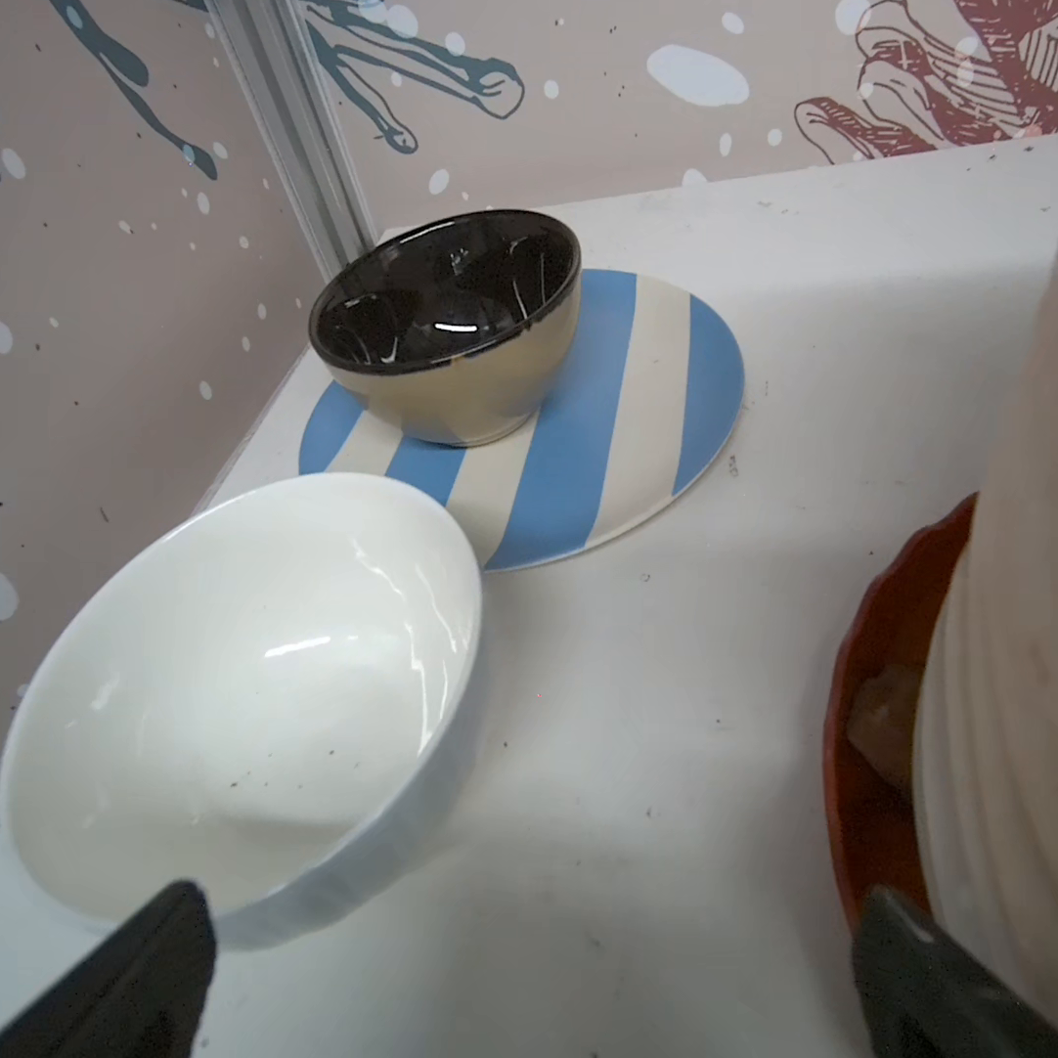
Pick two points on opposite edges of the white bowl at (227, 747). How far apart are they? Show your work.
True size: about 11.4 cm
Edge pixels: (230, 944), (248, 493)
Size in the image = sqrt((248 - 230)^2 + (944 - 493)^2) = 451 px
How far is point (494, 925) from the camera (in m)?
0.17
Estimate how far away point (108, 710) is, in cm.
17.3
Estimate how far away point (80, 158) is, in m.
0.32
